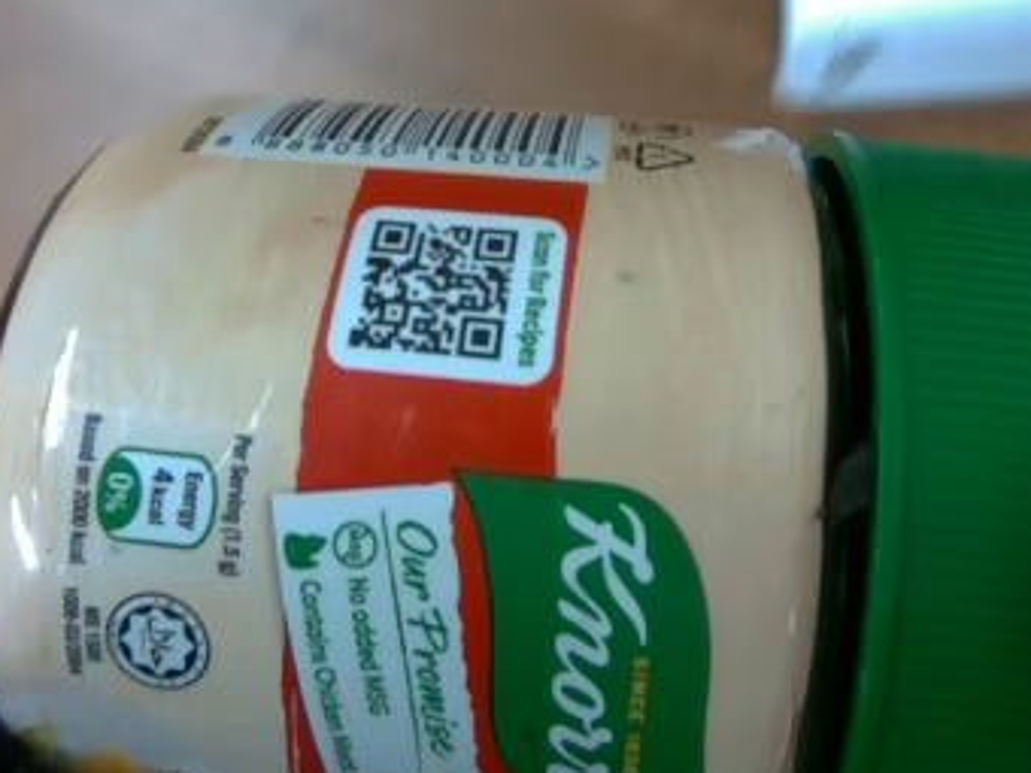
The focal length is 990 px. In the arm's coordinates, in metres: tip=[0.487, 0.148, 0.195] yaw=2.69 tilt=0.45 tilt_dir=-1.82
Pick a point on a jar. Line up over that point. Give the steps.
Jar: pixel (592, 465)
Spot straight below the gripper: (531, 628)
Gap right in the picture ≈ 0.007 m
Gap up in the picture ≈ 0.022 m
Picture right, in the arm's axes = (cos(yaw), sin(yaw)) = (cos(2.69), sin(2.69)) = (-0.900, 0.436)
Picture up, in the arm's axes = (-sin(yaw), cos(yaw)) = (-0.436, -0.900)
Move = gap right · picture right + gap up · picture up = 0.007 · (-0.900, 0.436) + 0.022 · (-0.436, -0.900) = (-0.016, -0.017) m
Goal = tip + move = (0.487, 0.148) + (-0.016, -0.017) = (0.471, 0.131) m
Distance to move = √((-0.016)² + (-0.017)²) = 0.023 m
Lined up before moving (within 0.02 m)? 0.023 ≥ 0.02, so no
